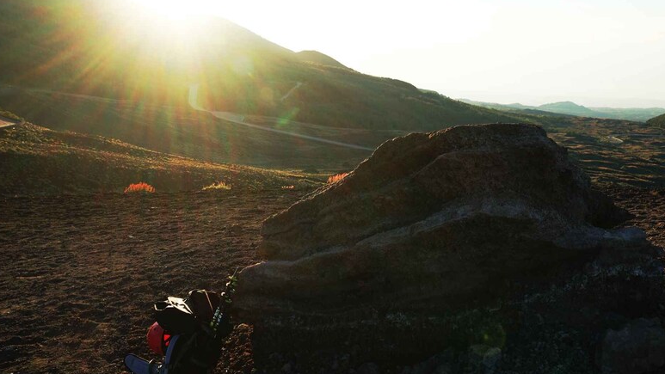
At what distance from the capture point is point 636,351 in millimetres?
5179

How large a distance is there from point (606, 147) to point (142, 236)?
7654 cm

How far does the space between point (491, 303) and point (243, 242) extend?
881 centimetres

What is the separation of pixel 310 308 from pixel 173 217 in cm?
1221

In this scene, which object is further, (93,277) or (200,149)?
(200,149)

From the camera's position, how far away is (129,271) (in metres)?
11.8

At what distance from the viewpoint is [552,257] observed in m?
6.56

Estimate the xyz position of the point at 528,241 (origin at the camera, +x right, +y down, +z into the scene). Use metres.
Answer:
(2.76, 0.76, 6.44)

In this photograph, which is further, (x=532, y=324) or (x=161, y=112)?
(x=161, y=112)

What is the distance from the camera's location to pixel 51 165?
91.2 ft

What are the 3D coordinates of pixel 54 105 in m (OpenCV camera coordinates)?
(-34.28, -10.07, 58.00)

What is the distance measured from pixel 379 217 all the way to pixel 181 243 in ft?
28.4

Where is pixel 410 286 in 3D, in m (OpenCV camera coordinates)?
(1.16, 1.47, 6.79)

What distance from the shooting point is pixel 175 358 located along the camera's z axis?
6345mm

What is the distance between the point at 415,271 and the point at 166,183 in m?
24.7

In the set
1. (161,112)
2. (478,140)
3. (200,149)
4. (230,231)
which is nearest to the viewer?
(478,140)

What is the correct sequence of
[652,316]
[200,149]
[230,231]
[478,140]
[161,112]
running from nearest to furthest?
1. [652,316]
2. [478,140]
3. [230,231]
4. [200,149]
5. [161,112]

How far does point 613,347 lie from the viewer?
17.3 feet

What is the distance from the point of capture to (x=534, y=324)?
6.05m

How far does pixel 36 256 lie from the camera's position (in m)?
13.5

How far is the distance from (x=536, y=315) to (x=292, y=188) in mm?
19291

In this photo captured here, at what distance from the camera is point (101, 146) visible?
37.4 metres

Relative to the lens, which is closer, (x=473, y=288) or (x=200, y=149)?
(x=473, y=288)
